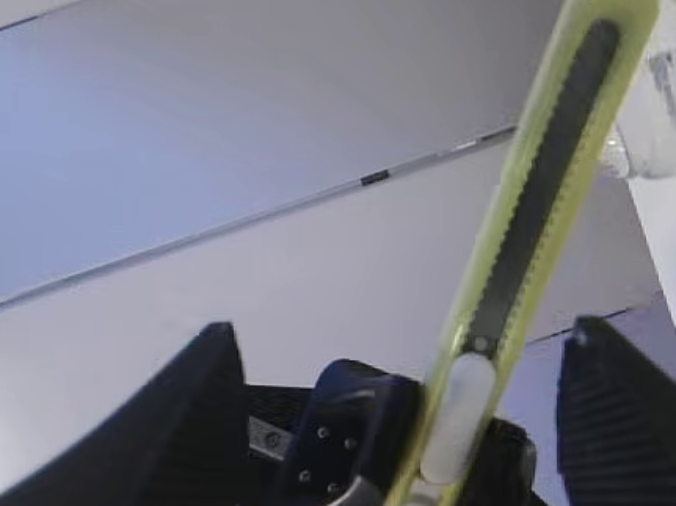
what is distance of the point at <188, 75> to the camera
(in m) Round it. -> The range from the camera to the point at <188, 75> is 1.4 m.
Which is the more faraway one, the point at <228, 481> or the point at <549, 340>? -> Out of the point at <228, 481> and the point at <549, 340>, the one further from the camera is the point at <549, 340>.
I'd like the distance from the camera to the point at <356, 137>. (in m) Round it. -> The point at <356, 137> sits 1.4 m from the camera.
How far is the point at <460, 187> from me, looking through this camera (m)? Round it. -> The z-distance from the camera to the point at <460, 187> is 1.4 m.
